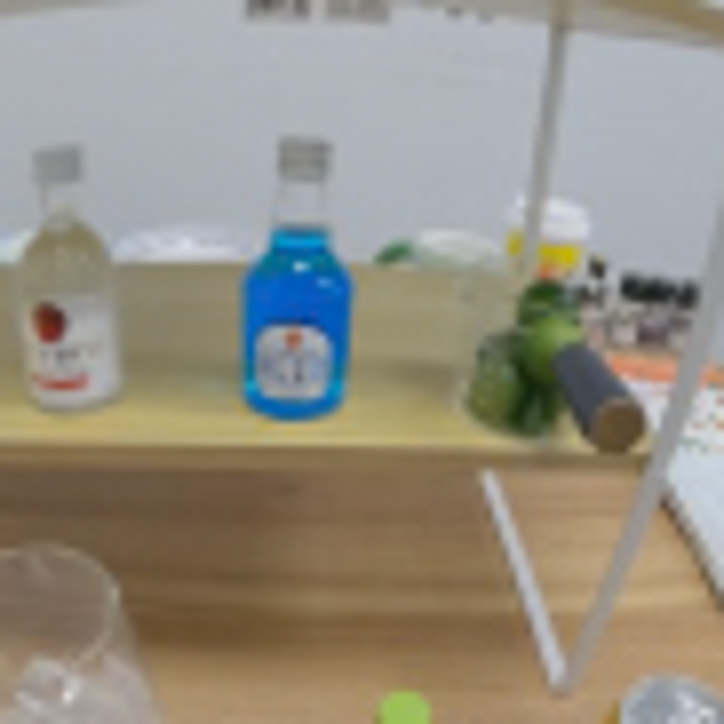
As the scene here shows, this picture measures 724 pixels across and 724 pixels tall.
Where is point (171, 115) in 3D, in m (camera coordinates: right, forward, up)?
(-0.541, 1.869, 0.724)

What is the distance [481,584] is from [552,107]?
0.290 metres

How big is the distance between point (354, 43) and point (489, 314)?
1.811 meters

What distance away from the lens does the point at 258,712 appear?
309 mm

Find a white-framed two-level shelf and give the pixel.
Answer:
[544, 3]

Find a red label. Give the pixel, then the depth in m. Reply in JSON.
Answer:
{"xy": [67, 298], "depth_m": 0.228}

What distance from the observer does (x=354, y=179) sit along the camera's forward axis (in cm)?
200.8

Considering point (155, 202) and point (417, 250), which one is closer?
point (417, 250)

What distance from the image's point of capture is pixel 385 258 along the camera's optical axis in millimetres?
714

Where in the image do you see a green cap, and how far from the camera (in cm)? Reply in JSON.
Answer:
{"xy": [409, 712], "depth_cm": 21.1}

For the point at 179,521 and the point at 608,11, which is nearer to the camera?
the point at 608,11

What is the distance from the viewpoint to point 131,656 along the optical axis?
7.87 inches

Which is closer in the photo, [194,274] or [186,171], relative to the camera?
[194,274]

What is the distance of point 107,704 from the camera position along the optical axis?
0.610ft

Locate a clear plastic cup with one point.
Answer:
(43, 680)

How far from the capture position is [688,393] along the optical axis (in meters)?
0.239

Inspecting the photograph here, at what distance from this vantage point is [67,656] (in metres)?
0.245

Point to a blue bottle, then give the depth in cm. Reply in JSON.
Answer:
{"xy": [298, 298], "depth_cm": 23.5}

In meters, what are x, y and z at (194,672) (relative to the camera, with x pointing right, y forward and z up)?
(-0.087, 0.327, -0.159)

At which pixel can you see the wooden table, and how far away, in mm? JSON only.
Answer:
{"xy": [266, 568], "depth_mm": 402}

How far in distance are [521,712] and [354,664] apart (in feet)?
0.303

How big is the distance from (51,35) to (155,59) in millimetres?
329

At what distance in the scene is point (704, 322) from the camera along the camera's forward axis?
0.741 feet
